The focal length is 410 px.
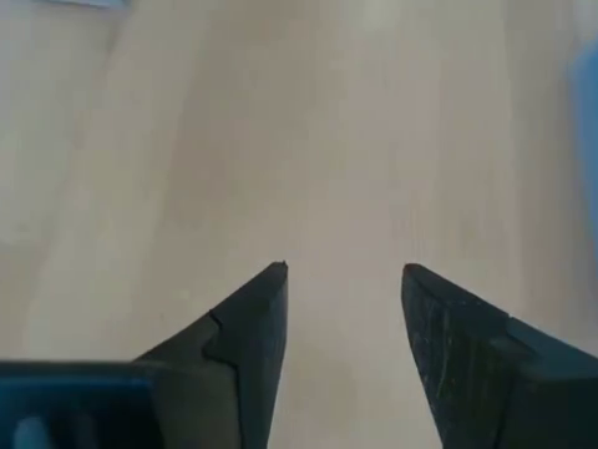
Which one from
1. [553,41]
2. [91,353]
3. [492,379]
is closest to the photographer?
[492,379]

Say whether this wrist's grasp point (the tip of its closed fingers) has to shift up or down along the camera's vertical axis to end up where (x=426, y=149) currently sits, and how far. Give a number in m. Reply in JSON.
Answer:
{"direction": "up", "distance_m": 0.060}

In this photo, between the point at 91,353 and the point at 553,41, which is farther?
the point at 553,41

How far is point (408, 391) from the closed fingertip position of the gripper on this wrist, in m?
0.097

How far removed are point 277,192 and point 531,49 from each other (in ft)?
0.624

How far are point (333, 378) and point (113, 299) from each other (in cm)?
10.5

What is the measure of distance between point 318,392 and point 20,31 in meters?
0.253

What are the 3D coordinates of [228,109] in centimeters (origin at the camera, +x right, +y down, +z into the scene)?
(-3.8, -6.3, 22.1)

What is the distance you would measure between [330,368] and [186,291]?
7.5cm

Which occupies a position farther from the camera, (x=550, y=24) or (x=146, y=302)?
(x=550, y=24)

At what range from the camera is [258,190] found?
0.677 feet

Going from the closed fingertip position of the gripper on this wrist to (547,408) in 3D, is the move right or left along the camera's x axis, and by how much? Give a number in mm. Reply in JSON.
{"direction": "right", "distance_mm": 20}

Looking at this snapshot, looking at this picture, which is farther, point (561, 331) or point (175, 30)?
point (175, 30)

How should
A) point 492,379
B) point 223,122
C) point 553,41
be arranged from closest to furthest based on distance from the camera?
point 492,379 → point 223,122 → point 553,41

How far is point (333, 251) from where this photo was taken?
198 millimetres

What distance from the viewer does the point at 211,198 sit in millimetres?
203

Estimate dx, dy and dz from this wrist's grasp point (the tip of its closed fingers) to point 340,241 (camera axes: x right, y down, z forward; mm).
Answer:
(8, -9, 91)

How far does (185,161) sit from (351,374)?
13.3cm

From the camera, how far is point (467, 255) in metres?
0.202

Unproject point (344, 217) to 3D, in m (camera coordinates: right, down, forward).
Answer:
(0.023, -0.004, 0.204)

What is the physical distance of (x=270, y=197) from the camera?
20.6 centimetres

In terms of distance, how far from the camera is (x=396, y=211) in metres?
0.208

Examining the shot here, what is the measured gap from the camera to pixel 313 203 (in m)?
0.206

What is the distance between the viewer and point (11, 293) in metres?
0.182

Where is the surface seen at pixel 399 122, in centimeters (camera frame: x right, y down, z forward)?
(5.7, -5.7, 22.6)

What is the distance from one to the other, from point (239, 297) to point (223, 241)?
11.5 centimetres

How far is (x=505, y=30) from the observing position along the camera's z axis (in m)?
0.254
